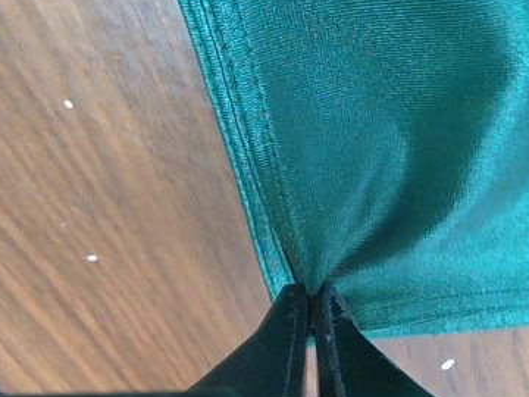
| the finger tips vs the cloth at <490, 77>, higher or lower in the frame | Lower. |
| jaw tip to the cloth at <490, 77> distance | 7 centimetres. |
